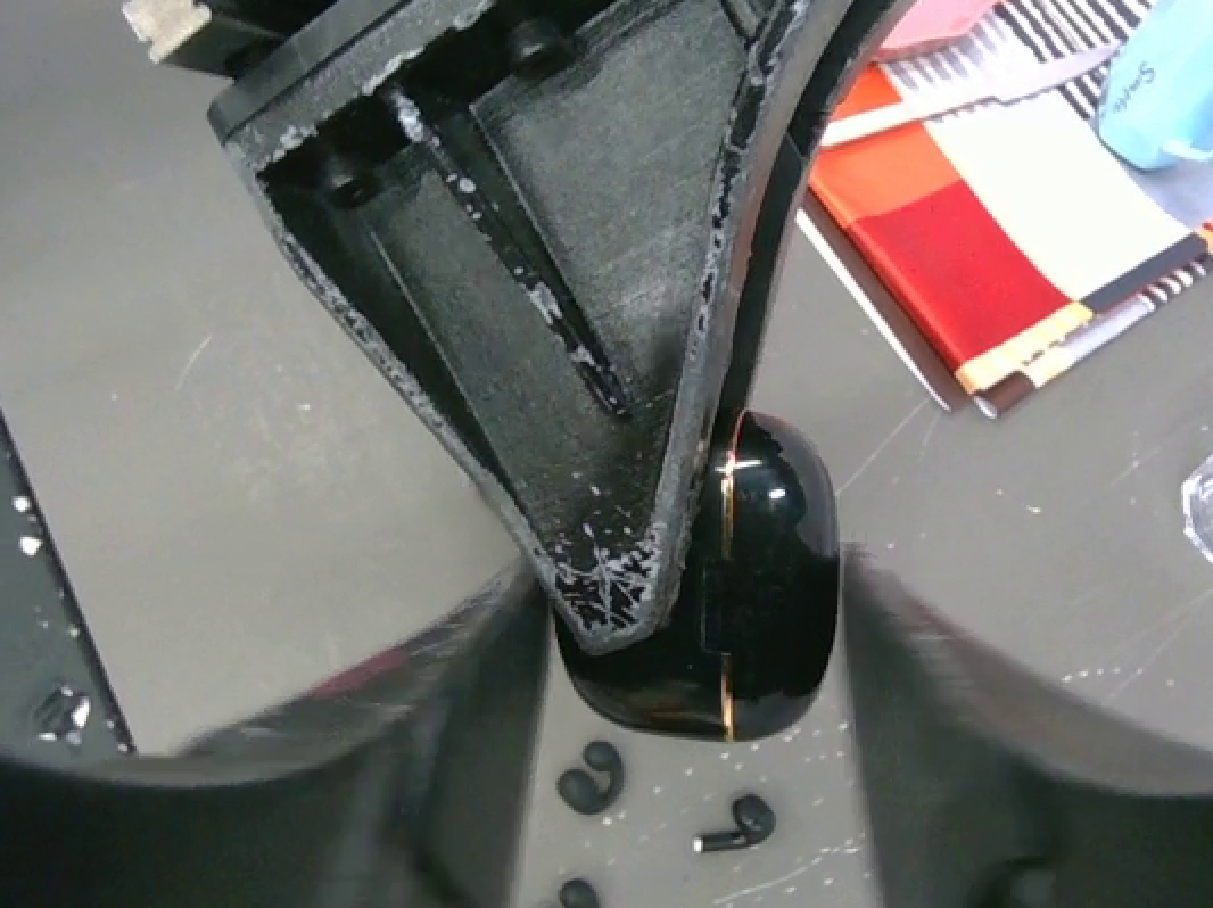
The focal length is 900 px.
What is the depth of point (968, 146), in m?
0.49
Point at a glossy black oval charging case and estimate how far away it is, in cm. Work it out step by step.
Pixel: (731, 672)
Edge pixels: (628, 727), (834, 495)
Size in the image = √((834 - 628)² + (727 - 495)²) = 310 px
Actual size ≈ 4.9 cm
Depth = focal length × actual size / size in the image = 900 × 4.9 / 310 = 14.2 cm
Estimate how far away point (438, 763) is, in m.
0.09
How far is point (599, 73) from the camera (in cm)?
10.6
